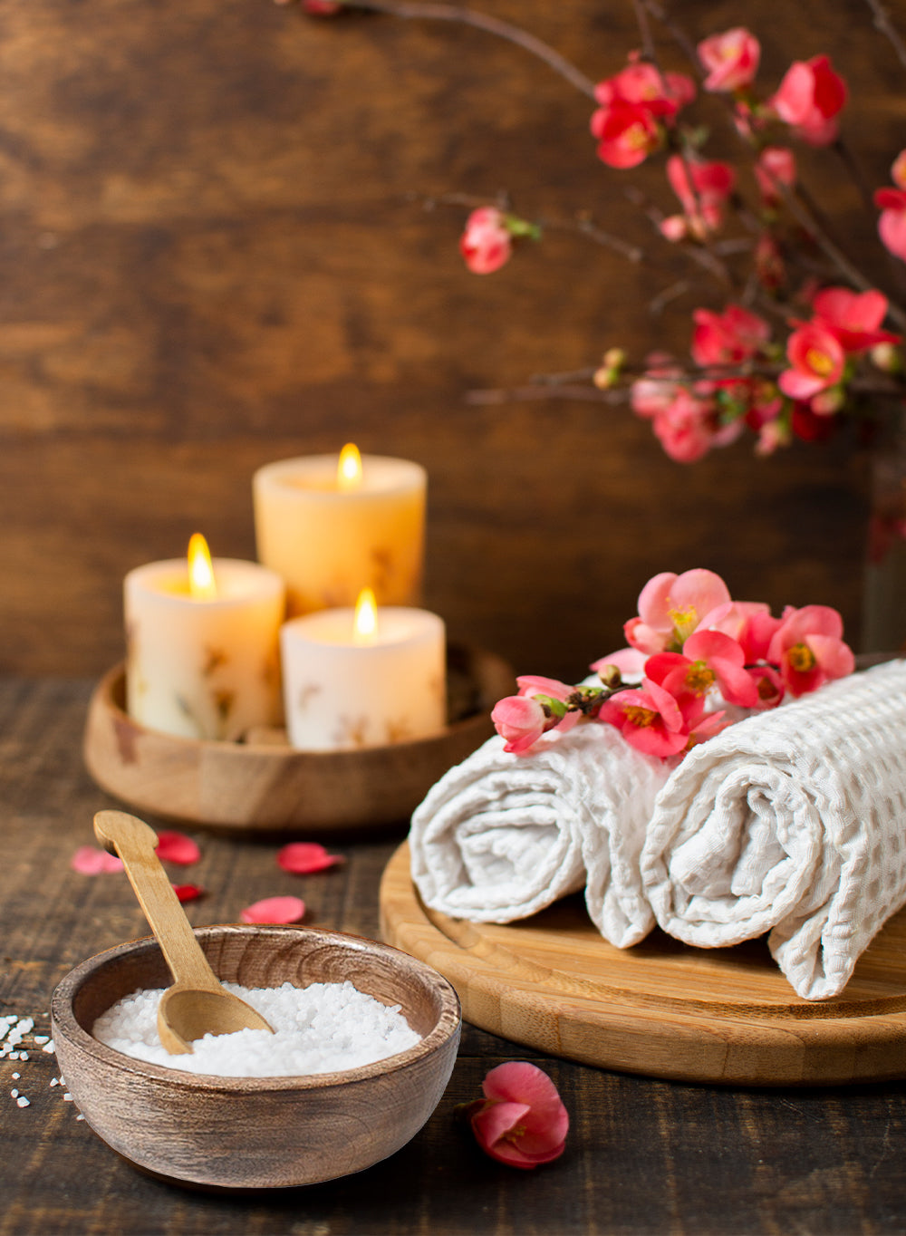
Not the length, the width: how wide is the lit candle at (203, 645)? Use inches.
The lit candle at (203, 645): about 2.9 inches.
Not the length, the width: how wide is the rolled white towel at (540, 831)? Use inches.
The rolled white towel at (540, 831): about 3.7 inches.
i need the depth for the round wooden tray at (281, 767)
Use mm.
The depth is 928 millimeters.
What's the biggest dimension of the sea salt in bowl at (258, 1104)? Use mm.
Approximately 128 millimeters.
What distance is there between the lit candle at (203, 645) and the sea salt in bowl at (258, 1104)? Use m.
The distance is about 0.368 meters.
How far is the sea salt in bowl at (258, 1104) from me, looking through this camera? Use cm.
Roughly 64.2 centimeters from the viewpoint.
